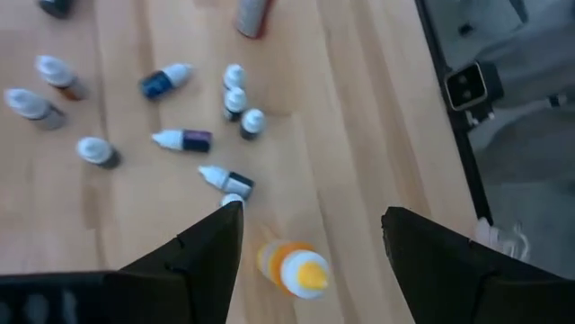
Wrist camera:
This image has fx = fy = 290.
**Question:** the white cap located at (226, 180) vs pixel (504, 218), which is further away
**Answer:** Pixel (504, 218) is deeper.

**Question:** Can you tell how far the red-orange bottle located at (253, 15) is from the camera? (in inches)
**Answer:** That's 10.5 in.

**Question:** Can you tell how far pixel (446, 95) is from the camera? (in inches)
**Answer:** That's 13.5 in.

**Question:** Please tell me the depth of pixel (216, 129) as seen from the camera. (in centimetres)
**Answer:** It's roughly 27.0 cm from the lens.

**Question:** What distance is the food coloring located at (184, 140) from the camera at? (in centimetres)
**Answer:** Roughly 24.4 cm.

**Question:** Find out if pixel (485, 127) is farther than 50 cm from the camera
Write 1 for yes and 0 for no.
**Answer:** 0

